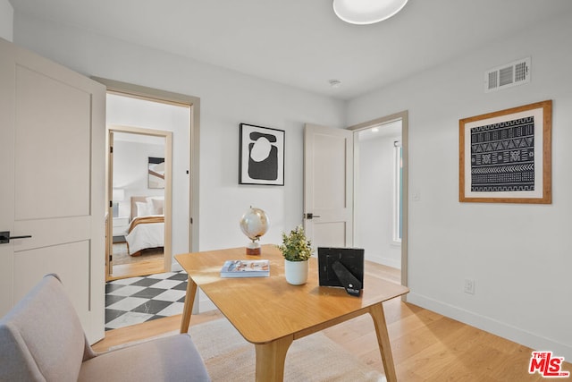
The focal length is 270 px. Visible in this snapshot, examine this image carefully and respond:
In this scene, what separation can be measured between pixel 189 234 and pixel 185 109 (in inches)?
95.6

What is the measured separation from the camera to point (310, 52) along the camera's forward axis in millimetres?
2490

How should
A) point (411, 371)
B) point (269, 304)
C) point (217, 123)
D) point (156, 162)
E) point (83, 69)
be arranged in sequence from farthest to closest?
1. point (156, 162)
2. point (217, 123)
3. point (83, 69)
4. point (411, 371)
5. point (269, 304)

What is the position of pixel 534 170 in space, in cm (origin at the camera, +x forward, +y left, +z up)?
(209, -192, 16)

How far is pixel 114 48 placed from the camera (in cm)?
229

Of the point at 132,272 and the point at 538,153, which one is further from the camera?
the point at 132,272

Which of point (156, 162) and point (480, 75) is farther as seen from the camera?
point (156, 162)

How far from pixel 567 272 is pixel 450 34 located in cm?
199

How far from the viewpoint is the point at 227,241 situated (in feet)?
9.34

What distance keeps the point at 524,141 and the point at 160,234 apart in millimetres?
5093

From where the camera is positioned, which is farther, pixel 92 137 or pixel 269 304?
pixel 92 137

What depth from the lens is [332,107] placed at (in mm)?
3672

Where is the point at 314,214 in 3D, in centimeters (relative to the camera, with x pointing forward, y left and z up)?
(336, -35, -29)

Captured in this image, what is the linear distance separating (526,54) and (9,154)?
368 centimetres

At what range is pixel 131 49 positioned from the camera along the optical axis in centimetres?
236

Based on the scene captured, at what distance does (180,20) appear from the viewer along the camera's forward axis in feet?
6.72

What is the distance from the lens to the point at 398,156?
4523mm

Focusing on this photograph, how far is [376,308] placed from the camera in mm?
1211

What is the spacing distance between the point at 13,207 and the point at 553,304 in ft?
12.2

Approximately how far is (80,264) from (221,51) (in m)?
2.11

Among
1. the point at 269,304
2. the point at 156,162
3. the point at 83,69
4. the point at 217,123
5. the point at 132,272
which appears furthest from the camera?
the point at 156,162

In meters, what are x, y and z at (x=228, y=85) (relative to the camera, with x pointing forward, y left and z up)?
(2.85, 0.61, 1.11)

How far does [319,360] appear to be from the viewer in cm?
190
